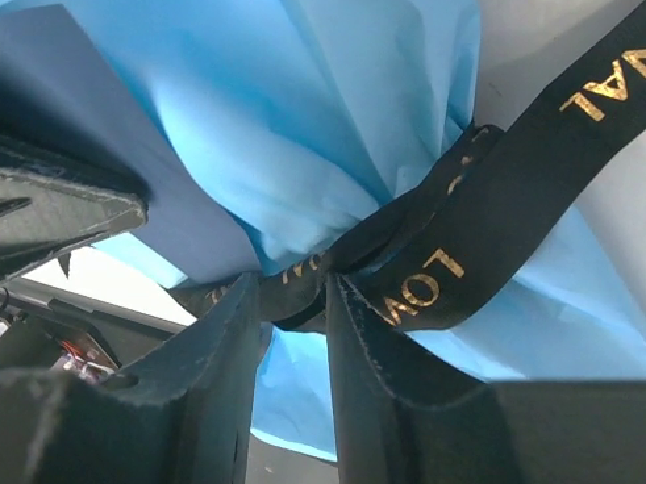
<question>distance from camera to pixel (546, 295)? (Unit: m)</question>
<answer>0.145 m</answer>
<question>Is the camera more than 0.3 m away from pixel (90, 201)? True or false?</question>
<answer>False</answer>
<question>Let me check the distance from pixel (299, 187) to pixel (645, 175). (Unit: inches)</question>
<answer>4.0 in</answer>
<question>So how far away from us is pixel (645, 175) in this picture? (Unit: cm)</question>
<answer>15.3 cm</answer>
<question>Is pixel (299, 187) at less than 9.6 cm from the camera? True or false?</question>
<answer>False</answer>
